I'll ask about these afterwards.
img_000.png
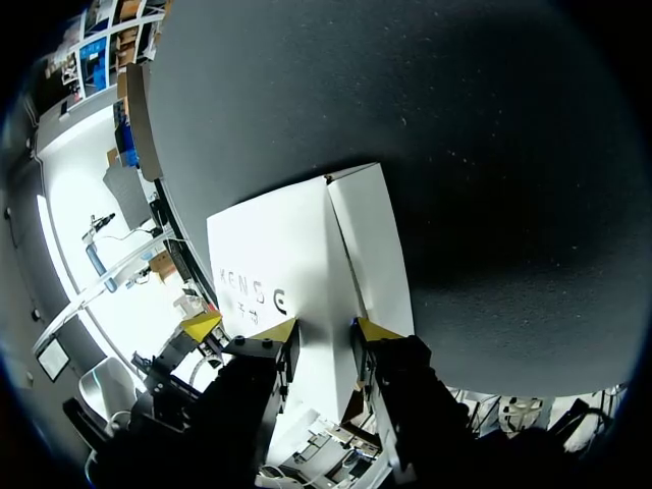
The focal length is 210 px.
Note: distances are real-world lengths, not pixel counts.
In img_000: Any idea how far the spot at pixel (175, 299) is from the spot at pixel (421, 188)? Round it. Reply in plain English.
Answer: It comes to 3.52 m.
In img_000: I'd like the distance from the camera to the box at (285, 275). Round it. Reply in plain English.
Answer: It's roughly 0.12 m from the lens.
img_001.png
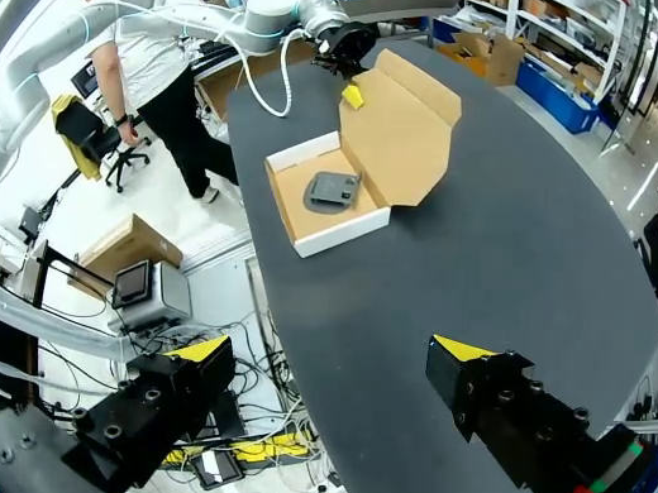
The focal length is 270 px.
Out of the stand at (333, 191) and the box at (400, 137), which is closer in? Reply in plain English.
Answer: The box sits closer.
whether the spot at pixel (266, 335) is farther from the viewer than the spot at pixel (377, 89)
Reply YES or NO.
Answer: YES.
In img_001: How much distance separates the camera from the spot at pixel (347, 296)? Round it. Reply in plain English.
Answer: 0.35 m, roughly.
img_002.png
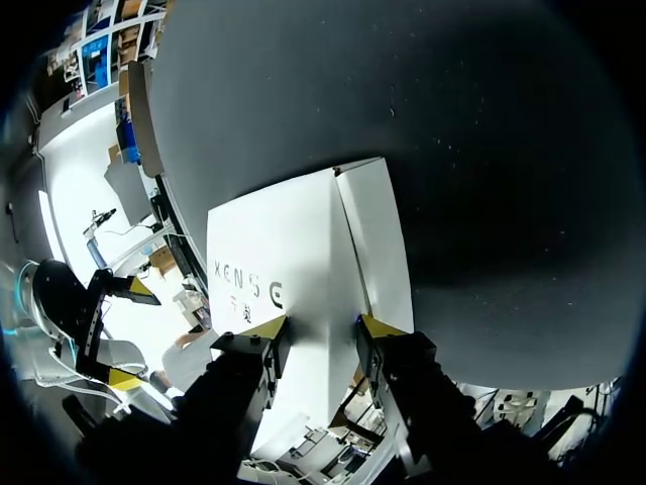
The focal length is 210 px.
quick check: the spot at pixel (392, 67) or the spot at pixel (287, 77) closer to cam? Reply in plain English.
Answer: The spot at pixel (392, 67) is the nearer one.
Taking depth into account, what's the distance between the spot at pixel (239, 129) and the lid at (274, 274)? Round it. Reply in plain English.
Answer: Looks like 0.14 m.
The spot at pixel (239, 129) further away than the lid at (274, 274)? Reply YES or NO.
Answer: YES.
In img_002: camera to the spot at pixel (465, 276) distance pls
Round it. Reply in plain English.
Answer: Roughly 0.10 m.
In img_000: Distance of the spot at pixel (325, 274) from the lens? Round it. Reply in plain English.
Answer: Roughly 0.10 m from the viewpoint.
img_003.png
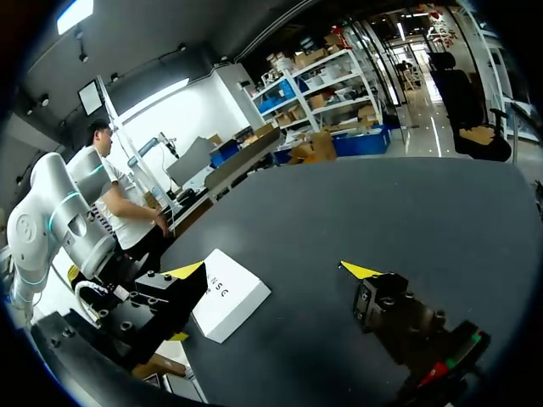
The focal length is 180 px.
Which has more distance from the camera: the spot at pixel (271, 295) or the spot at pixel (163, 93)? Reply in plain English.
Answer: Farther: the spot at pixel (163, 93)
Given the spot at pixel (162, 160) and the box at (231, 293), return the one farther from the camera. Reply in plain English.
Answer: The spot at pixel (162, 160) is deeper.
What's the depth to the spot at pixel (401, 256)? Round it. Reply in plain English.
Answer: Roughly 0.21 m from the viewpoint.
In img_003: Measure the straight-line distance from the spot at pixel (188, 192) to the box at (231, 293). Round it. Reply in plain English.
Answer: Roughly 1.35 m in a straight line.
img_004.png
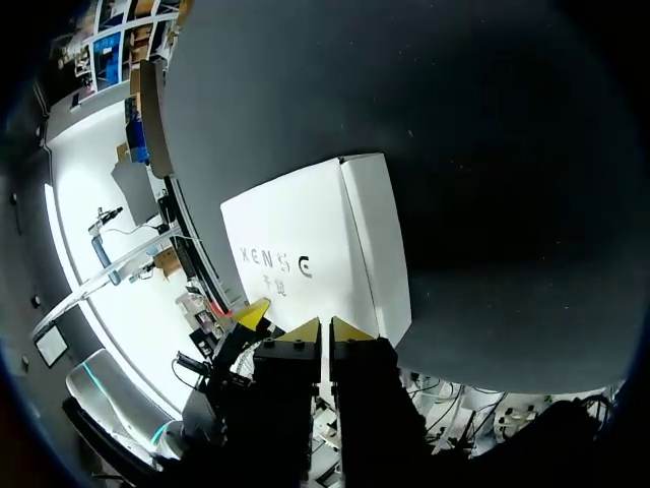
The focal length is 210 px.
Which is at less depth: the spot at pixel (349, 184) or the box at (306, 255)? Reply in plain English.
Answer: The spot at pixel (349, 184).
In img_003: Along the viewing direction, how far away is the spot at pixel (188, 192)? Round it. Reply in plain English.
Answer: I'd estimate 1.42 m.
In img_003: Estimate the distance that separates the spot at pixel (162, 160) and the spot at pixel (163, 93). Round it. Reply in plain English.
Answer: About 1.36 m.
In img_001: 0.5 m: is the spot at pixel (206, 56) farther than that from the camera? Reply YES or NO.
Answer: YES.
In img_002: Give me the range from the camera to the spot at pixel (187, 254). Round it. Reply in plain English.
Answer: About 1.12 m from the camera.
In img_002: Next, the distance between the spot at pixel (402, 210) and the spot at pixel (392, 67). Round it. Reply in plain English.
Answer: 0.08 m
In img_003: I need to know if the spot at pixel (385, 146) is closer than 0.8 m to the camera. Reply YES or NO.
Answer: NO.
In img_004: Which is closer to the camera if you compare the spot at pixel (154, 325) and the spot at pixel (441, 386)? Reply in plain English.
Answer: It's the spot at pixel (441, 386).
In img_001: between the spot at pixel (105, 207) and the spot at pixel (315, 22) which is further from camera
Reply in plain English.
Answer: Farther: the spot at pixel (105, 207)
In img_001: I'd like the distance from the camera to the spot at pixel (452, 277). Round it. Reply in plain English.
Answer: Approximately 0.34 m.
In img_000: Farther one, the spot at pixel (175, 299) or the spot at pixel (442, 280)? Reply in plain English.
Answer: The spot at pixel (175, 299) lies farther out.
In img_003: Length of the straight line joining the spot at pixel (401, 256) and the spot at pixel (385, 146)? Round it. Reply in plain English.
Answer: Around 2.18 m.
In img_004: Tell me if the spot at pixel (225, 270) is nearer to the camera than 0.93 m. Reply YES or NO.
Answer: YES.
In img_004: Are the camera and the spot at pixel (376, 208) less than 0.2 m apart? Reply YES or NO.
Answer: YES.
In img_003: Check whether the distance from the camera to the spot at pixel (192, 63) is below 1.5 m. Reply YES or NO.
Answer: NO.
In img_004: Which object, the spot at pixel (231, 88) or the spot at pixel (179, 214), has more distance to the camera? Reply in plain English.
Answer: I'd go with the spot at pixel (179, 214).
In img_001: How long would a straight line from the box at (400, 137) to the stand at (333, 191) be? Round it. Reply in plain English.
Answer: Somewhere around 0.14 m.
